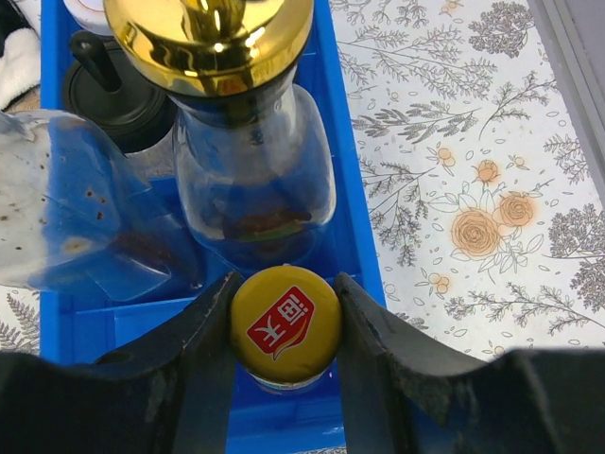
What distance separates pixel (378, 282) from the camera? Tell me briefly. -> 9.4 inches or so.
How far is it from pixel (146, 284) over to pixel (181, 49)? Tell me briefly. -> 7.4 inches or so.
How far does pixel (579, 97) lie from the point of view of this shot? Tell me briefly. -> Pixel (579, 97) sits about 14.8 inches away.
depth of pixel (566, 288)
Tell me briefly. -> Maybe 12.9 inches.
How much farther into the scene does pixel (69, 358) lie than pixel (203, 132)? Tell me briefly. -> About 5.4 inches.
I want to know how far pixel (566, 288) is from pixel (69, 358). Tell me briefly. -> They're about 14.1 inches apart.
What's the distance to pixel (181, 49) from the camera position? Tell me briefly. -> Roughly 2.5 inches.
